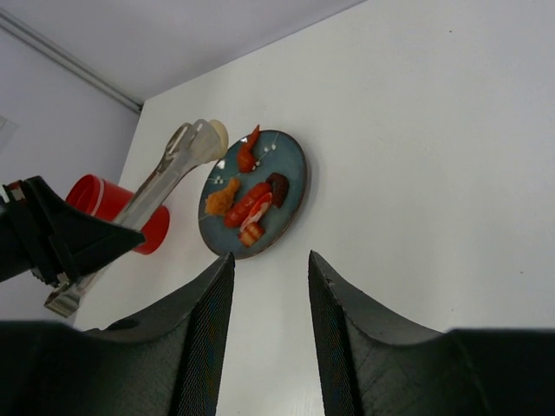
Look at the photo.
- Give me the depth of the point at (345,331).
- 7.1 cm.
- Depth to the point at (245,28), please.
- Approximately 66.3 cm.
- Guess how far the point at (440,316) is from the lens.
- Estimated at 33.1 cm.
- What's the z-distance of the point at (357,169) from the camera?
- 44.7 cm, roughly.
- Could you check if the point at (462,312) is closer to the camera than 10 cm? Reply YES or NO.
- NO
